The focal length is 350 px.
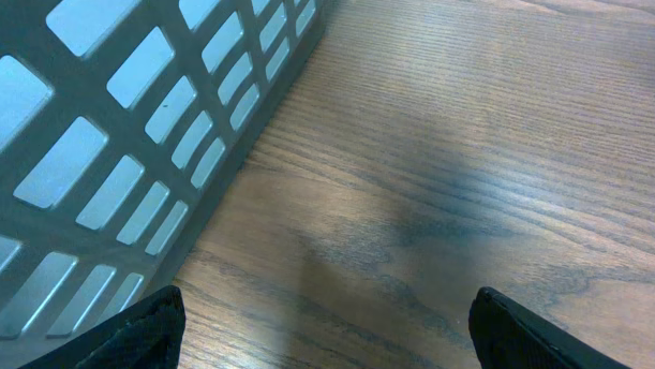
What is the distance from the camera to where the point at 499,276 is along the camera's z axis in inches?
7.16

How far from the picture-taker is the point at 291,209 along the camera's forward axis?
0.206m

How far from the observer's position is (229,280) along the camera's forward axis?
0.191m

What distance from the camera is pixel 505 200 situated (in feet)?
0.651

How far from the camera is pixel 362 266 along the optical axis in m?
0.189

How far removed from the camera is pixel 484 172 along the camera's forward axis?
20.6 centimetres

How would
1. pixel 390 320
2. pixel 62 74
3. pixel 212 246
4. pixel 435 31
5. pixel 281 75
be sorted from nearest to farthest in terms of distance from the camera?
pixel 62 74, pixel 390 320, pixel 212 246, pixel 281 75, pixel 435 31

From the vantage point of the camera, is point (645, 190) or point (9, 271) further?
point (645, 190)

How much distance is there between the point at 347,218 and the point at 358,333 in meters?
0.061

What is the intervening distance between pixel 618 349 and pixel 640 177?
97 mm

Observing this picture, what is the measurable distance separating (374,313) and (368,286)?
0.014 meters

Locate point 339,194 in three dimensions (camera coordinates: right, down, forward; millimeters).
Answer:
(7, 6, 208)

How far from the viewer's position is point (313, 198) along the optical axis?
208 mm

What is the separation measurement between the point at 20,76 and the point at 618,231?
1.360 feet

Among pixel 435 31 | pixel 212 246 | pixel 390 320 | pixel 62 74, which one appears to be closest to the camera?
pixel 62 74

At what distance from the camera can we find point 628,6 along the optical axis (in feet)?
0.823

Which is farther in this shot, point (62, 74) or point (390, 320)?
point (390, 320)

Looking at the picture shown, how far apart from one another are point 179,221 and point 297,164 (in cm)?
7.6

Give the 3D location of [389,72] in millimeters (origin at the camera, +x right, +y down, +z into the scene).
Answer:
(43, -78, 243)

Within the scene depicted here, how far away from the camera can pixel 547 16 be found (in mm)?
254

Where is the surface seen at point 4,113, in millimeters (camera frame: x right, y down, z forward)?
(-237, -52, 250)

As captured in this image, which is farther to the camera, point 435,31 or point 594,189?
point 435,31

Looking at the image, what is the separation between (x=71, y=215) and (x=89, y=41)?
24.4 centimetres
